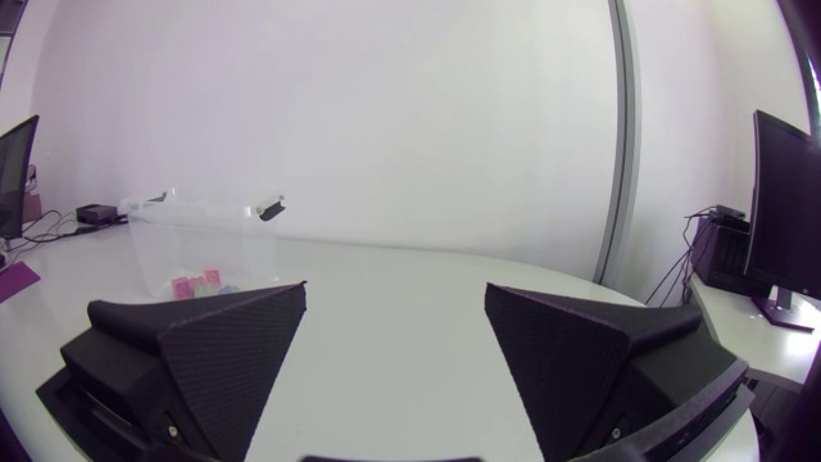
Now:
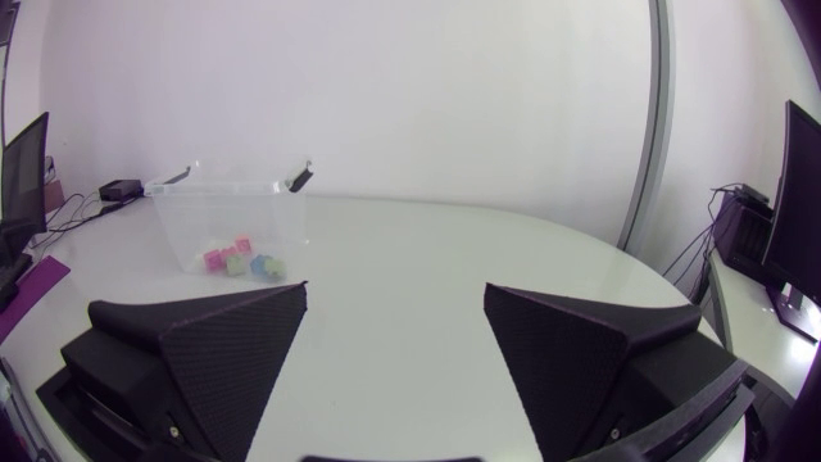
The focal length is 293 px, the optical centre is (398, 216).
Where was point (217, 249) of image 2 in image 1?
[186, 277]
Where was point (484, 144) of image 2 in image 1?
[454, 188]
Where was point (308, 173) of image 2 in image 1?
[280, 207]
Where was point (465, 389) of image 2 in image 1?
[441, 421]
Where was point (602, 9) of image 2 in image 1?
[569, 50]
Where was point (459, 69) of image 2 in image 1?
[430, 115]
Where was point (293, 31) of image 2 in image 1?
[273, 72]
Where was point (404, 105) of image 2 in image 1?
[376, 150]
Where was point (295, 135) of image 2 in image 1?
[269, 176]
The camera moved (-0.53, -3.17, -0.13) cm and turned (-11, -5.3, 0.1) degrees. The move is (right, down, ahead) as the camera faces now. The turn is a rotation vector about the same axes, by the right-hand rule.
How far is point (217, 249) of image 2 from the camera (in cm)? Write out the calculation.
Same point in image 1: (186, 277)
Lens distortion: too large to triangulate
Depth ≈ 42.1 cm
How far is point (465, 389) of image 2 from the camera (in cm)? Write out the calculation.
Same point in image 1: (441, 421)
Lens distortion: too large to triangulate
Depth ≈ 28.3 cm
